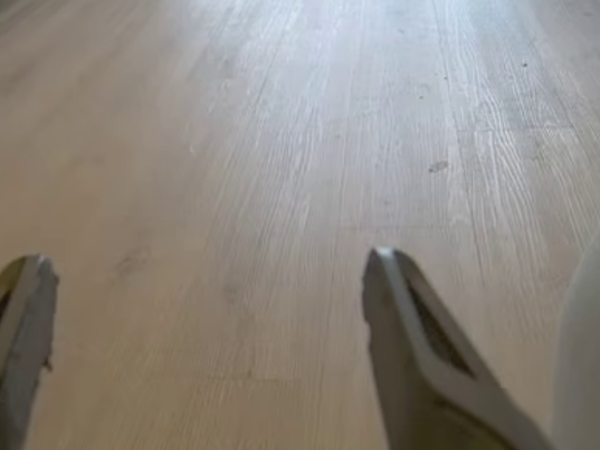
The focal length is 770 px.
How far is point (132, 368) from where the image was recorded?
34.81 inches

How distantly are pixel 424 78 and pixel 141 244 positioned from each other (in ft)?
2.213

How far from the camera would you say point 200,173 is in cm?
125.6

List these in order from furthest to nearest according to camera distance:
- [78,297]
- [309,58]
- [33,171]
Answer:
[309,58]
[33,171]
[78,297]

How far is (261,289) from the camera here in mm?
993

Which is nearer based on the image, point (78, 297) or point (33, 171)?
point (78, 297)

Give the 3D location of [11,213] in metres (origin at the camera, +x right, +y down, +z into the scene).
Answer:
(-0.468, -0.016, 1.210)

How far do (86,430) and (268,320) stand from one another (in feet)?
0.814

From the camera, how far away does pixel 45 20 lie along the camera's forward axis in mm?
2094

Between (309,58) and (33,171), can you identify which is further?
(309,58)

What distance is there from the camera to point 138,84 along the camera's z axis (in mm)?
1614

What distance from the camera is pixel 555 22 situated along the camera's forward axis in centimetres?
165.1

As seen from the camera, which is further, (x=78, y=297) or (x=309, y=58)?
(x=309, y=58)

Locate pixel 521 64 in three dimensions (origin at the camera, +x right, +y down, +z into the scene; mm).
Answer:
(411, -302, 1486)

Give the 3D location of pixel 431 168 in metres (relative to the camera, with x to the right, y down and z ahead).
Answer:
(0.195, -0.086, 1.197)

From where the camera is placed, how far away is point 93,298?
1005 millimetres

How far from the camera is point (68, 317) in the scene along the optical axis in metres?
0.972

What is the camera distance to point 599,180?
113.5cm

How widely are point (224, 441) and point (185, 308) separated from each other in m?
0.224

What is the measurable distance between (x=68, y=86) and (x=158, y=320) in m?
0.873

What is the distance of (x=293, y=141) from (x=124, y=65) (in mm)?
613

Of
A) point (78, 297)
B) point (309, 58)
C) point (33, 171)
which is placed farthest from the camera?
point (309, 58)

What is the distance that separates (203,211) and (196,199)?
4.4 cm
